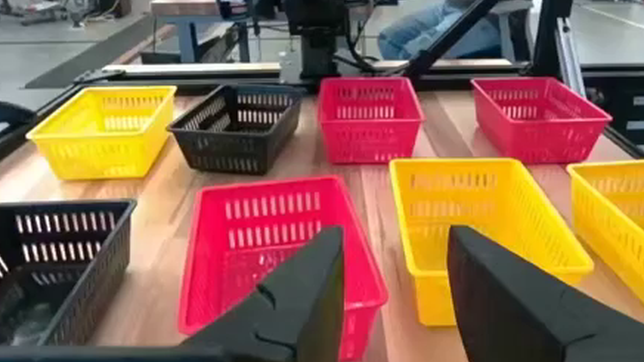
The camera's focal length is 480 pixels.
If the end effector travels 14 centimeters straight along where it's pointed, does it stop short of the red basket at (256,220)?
yep
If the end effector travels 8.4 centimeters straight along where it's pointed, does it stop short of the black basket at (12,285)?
yep
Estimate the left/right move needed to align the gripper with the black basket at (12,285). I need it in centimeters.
left by 26.6
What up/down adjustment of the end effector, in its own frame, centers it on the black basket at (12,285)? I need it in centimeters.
down by 14.4
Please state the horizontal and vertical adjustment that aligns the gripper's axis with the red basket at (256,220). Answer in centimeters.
left by 9.5; down by 11.6
